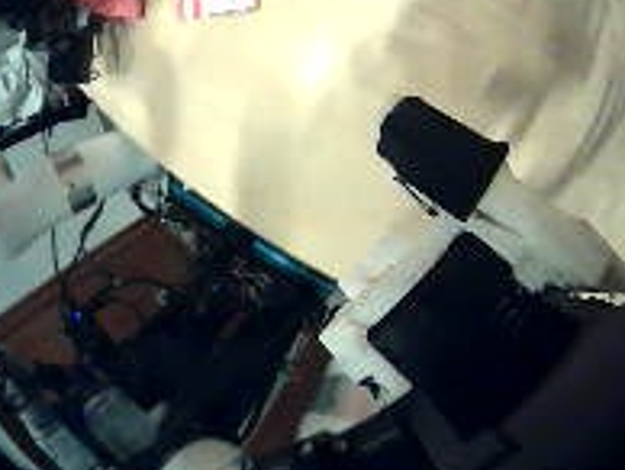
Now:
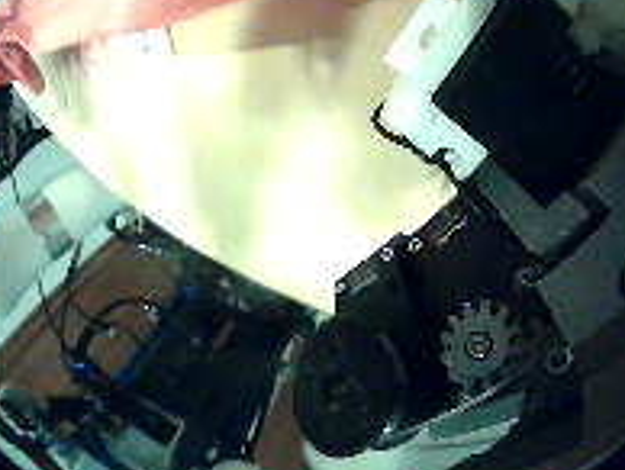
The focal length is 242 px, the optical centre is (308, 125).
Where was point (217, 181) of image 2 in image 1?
[254, 128]
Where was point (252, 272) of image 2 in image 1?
[273, 233]
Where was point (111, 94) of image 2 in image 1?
[164, 51]
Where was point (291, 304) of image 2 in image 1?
[304, 287]
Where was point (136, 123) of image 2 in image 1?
[185, 76]
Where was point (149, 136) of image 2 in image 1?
[196, 87]
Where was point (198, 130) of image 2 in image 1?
[244, 76]
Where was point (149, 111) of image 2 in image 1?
[201, 62]
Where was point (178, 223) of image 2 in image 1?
[207, 180]
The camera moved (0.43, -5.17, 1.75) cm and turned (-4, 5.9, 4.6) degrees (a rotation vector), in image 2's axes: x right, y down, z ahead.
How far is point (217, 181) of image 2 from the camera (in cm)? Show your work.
Match in image 1: (254, 128)
Lens distortion: small
Corrected for the turn = (254, 128) rotated by (4, -5.9, -4.6) degrees = (227, 116)
Shift in y = 116 - 181 = -65 px
Pixels from centre = 116 - 125 = -9 px
Depth = (focal length * move down - pixels from centre * move ahead) / shift = (242 * (-5.17) - (-9) * 1.75) / (-65) = (-1251.14 - (-15.75)) / (-65) = -1235.39 / (-65) = 19.0 cm
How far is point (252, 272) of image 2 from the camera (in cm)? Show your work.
Match in image 1: (273, 233)
Lens distortion: too large to triangulate
Estimated depth ~ 22.2 cm
